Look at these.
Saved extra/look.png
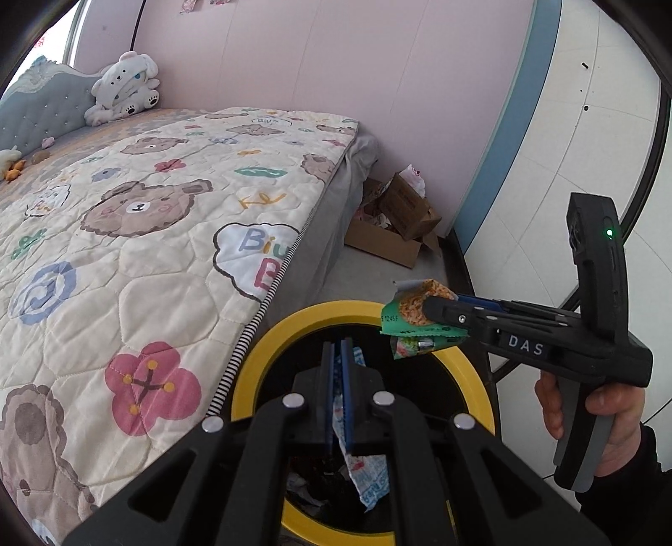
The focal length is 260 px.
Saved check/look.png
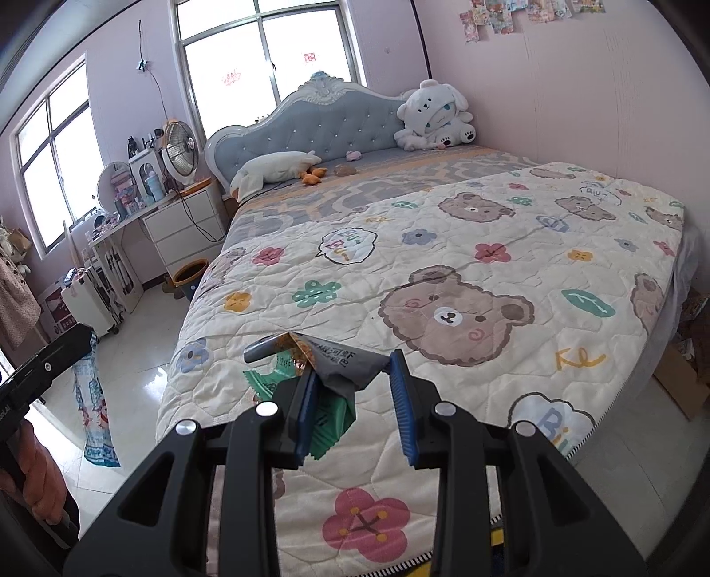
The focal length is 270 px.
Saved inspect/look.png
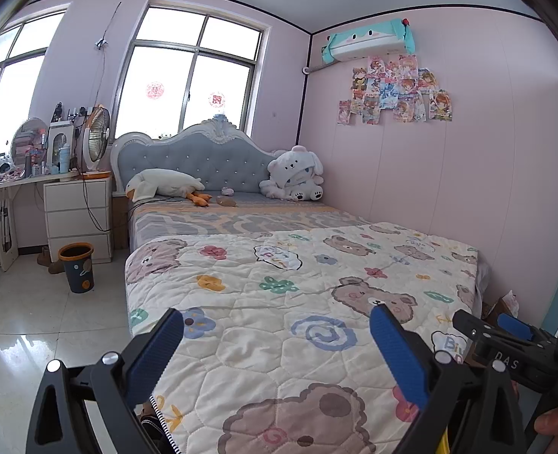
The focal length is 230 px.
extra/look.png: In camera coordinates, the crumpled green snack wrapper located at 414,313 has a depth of 18.0 cm.
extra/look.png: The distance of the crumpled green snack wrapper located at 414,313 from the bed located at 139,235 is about 33.5 cm.
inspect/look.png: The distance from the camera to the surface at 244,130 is 250.8 cm.
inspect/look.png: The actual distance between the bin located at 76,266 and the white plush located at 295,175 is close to 210.3 cm.
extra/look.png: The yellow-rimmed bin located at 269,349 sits 23.3 cm from the camera.
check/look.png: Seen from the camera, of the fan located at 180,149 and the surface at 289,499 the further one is the fan located at 180,149.
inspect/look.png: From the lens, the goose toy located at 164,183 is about 164.0 cm away.
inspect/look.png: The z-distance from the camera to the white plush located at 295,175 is 236.7 cm.
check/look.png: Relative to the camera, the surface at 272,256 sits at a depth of 66.3 cm.
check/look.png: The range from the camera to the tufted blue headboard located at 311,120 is 181.7 cm.
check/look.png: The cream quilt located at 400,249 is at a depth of 59.1 cm.
